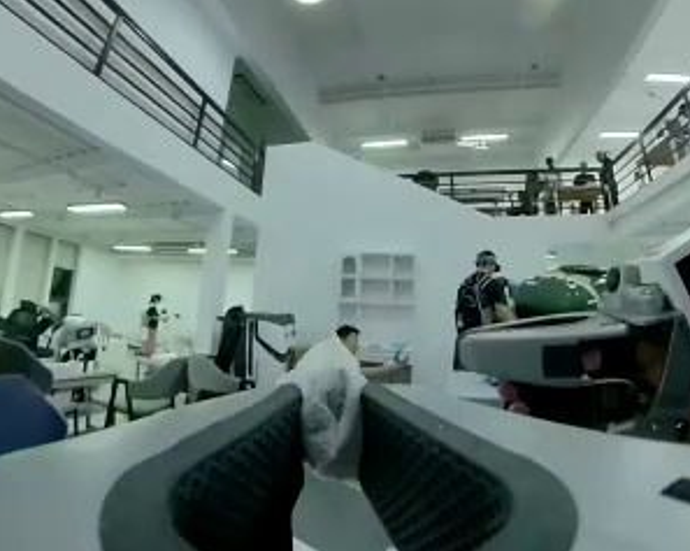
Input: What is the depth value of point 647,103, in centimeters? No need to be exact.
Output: I'd say 642 centimeters.
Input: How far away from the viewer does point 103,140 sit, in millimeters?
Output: That's 2645 millimeters.
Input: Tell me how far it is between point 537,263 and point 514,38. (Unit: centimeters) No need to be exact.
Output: Straight line: 472 centimeters.
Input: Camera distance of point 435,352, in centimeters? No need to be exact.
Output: Looks like 487 centimeters.
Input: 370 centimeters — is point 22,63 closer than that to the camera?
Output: yes
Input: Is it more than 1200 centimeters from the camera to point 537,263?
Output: no
